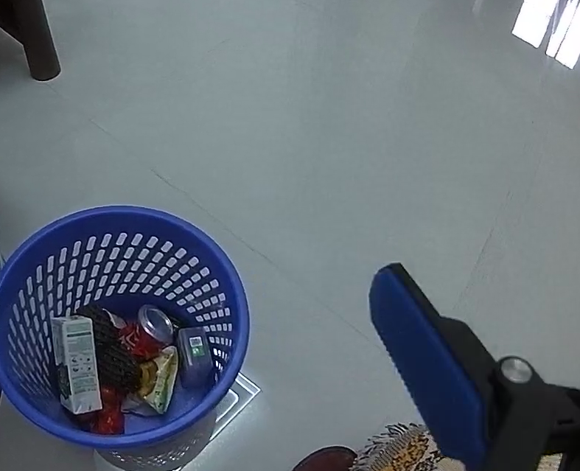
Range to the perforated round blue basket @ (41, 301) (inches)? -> I'd estimate 18.4 inches.
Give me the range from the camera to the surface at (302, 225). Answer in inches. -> Looks like 31.9 inches.
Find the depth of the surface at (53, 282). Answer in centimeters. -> The camera is 47.6 centimeters from the surface at (53, 282).
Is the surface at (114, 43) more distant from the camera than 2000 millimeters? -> no
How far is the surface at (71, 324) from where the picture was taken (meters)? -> Maybe 0.480 meters.
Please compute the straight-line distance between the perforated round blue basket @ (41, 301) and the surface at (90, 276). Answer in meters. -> About 0.073 meters.
